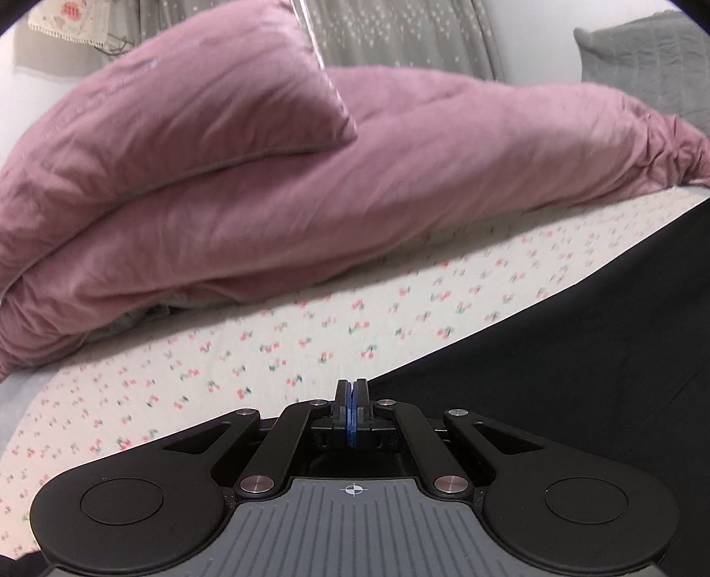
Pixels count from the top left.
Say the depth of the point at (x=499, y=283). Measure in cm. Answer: Roughly 28.0 cm from the viewpoint.
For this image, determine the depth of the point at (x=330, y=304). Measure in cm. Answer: That's 31.5 cm.
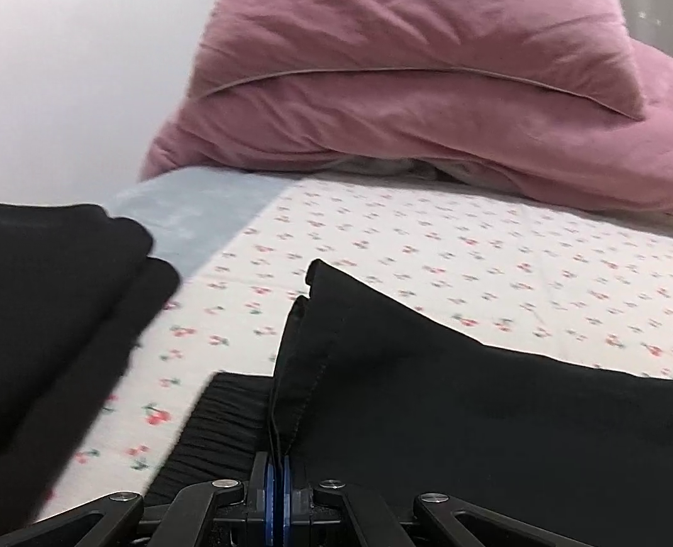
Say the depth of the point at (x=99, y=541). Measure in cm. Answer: Roughly 6.5 cm from the viewpoint.
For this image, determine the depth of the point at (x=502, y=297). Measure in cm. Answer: That's 36.5 cm.
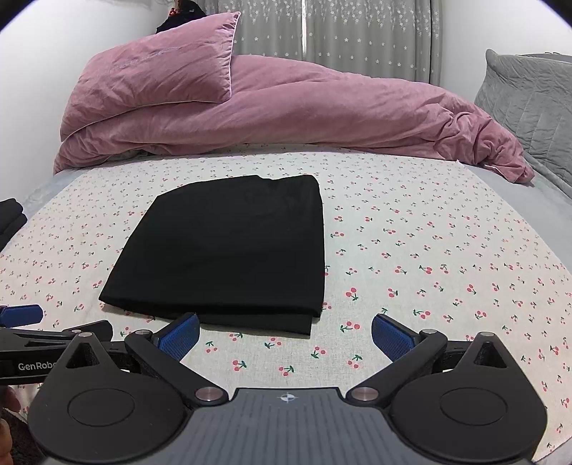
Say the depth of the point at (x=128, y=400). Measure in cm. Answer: Roughly 4.4 cm from the viewpoint.
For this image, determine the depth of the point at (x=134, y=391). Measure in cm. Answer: That's 4.8 cm.
